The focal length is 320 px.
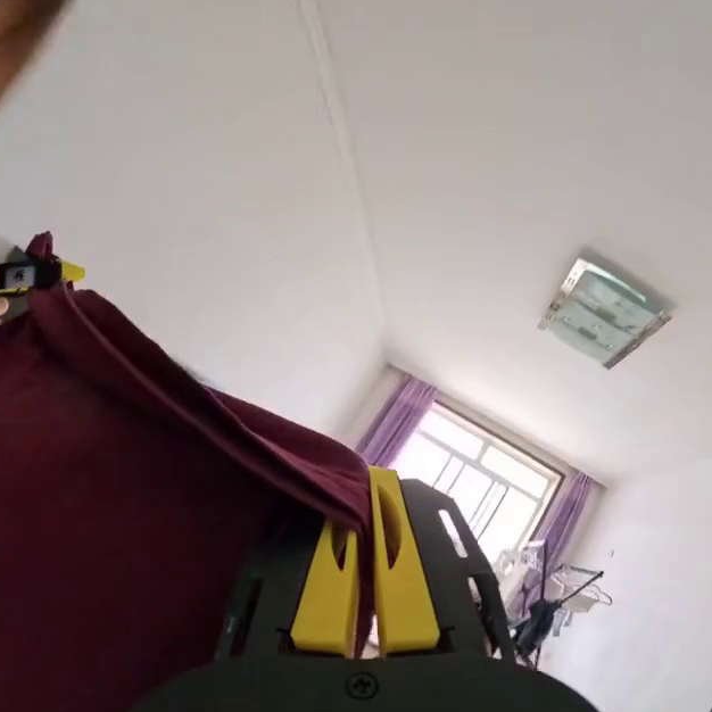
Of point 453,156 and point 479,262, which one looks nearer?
point 453,156

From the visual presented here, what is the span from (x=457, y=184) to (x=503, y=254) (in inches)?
29.58

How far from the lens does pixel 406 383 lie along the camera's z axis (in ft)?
19.69

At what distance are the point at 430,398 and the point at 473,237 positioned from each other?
3.67 m

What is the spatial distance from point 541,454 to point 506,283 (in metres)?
4.02

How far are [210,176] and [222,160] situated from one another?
11.2 centimetres

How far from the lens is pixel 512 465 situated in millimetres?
5300

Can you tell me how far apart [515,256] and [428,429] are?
3.98m

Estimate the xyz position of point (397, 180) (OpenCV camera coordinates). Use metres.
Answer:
(0.328, -1.495, 2.537)

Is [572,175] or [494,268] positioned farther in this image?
[494,268]

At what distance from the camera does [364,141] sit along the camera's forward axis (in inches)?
91.62

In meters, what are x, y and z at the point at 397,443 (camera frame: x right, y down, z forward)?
(0.750, 1.544, 5.567)

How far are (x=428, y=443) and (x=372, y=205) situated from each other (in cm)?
430.4

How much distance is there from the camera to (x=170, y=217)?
1.53 m

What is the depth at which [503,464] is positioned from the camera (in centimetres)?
533.8

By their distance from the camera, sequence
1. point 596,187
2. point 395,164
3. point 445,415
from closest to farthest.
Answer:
point 596,187
point 395,164
point 445,415

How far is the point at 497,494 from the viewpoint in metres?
5.09

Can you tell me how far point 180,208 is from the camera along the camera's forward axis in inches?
61.18

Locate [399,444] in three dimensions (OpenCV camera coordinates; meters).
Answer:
(0.790, 1.560, 5.546)

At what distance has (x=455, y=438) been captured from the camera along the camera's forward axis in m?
5.69

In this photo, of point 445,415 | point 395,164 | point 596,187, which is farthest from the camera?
point 445,415

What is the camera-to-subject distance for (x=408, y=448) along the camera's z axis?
5.74m

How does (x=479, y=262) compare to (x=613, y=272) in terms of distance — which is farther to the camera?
(x=479, y=262)
